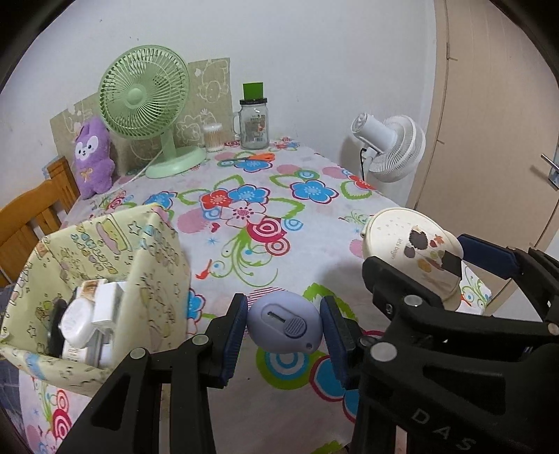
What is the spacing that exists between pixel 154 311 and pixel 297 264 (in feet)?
0.529

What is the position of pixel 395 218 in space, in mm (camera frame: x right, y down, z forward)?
(77, -18, 130)

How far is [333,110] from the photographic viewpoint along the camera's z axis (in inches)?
26.96

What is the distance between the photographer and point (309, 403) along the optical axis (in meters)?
0.134

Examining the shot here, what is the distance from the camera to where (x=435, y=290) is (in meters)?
0.097

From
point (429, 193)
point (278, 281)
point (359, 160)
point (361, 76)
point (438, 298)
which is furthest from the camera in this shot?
point (429, 193)

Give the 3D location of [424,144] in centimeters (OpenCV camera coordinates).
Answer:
(49.6, -34.6, 56.5)

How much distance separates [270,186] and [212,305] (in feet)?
0.802

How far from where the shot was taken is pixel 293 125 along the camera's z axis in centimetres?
67.1

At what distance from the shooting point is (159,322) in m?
0.122

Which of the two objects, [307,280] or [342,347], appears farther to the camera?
[307,280]

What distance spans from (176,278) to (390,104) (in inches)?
41.76

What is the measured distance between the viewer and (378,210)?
32.5cm

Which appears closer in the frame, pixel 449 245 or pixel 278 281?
pixel 449 245

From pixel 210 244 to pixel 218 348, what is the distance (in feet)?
0.695

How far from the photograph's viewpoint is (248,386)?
14.5 cm

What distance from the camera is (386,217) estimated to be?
0.130 metres

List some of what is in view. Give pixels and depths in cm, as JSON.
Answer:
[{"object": "bench", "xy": [245, 210], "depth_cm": 32.4}, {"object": "lilac oval gadget", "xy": [285, 323], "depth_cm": 10.9}, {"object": "patterned bag", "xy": [105, 265], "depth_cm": 18.1}]
